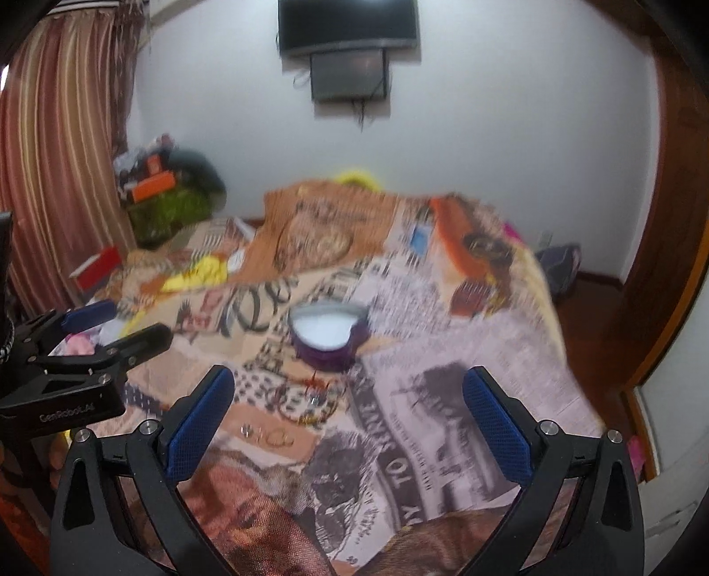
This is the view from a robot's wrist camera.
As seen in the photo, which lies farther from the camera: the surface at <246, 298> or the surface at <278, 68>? surface at <278, 68>
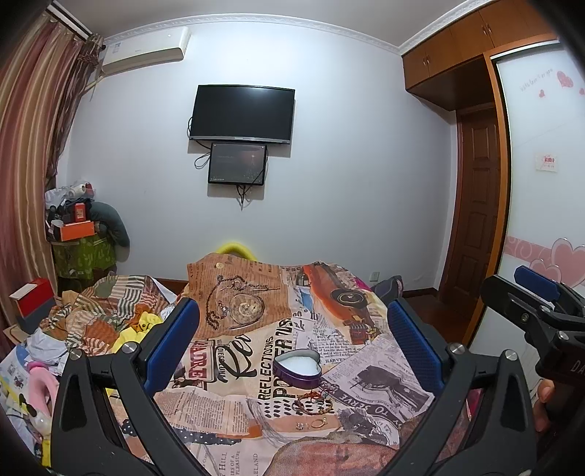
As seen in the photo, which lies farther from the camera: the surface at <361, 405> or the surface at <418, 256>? surface at <418, 256>
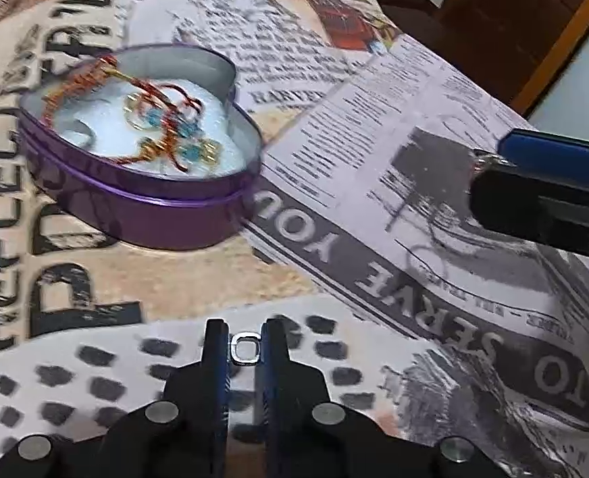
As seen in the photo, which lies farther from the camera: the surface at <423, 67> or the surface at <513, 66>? surface at <513, 66>
